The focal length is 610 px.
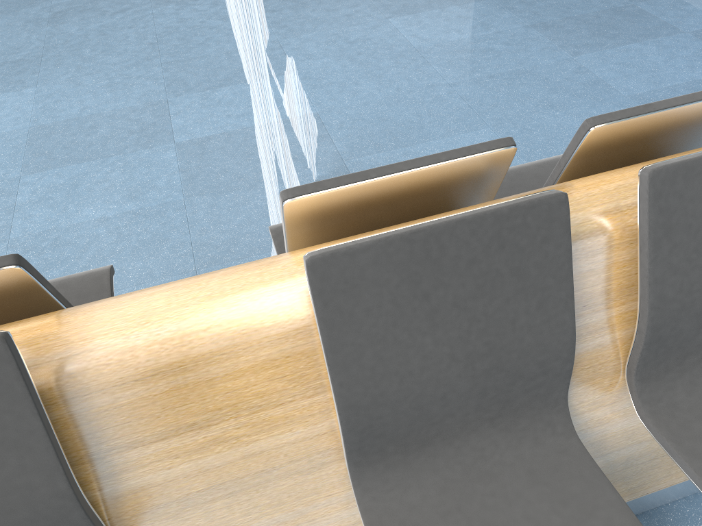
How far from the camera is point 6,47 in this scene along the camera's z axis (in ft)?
13.4

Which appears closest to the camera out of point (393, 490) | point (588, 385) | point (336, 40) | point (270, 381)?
point (270, 381)

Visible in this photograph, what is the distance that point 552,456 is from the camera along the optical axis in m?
1.27

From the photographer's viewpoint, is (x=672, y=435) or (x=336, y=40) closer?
(x=672, y=435)

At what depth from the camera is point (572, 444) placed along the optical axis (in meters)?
1.28

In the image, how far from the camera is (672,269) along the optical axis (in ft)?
3.93

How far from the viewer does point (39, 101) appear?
11.4 ft

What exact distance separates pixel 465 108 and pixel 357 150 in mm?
640

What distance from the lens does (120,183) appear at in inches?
110

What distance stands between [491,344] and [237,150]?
2089 mm

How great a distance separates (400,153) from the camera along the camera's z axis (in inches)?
111

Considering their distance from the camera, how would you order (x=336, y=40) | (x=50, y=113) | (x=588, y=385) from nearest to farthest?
(x=588, y=385), (x=50, y=113), (x=336, y=40)

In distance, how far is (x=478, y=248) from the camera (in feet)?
3.54

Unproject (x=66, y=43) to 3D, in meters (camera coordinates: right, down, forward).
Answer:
(-1.91, -1.47, 4.07)

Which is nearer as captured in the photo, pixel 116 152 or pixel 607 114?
pixel 607 114

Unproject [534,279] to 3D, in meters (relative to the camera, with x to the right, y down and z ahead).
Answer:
(0.34, 0.03, 1.13)

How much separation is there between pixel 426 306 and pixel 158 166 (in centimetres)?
215

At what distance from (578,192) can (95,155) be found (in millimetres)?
2490

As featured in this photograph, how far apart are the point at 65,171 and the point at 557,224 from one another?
2543 millimetres

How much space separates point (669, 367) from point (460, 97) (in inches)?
83.7

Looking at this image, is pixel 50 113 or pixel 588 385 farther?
pixel 50 113

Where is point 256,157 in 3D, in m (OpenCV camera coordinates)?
(-0.45, -0.50, 2.88)

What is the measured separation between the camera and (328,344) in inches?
42.0
